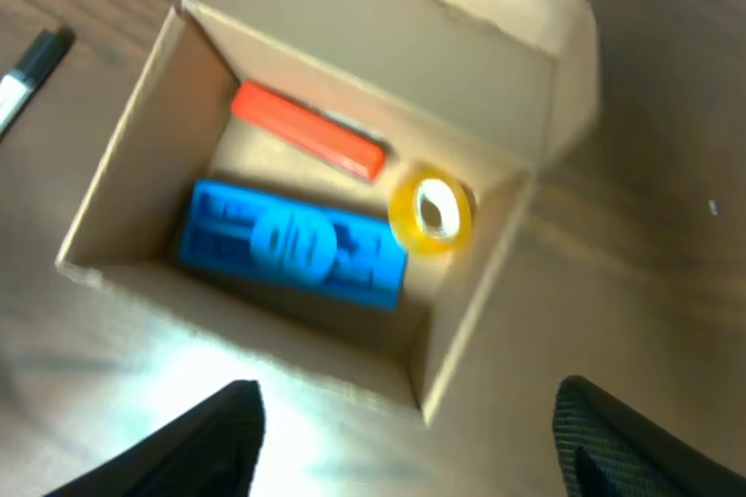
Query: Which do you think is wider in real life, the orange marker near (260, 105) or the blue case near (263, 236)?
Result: The blue case.
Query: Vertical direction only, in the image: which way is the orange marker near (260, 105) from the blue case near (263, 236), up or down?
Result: Up.
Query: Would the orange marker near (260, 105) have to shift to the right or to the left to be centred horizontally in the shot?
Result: Right.
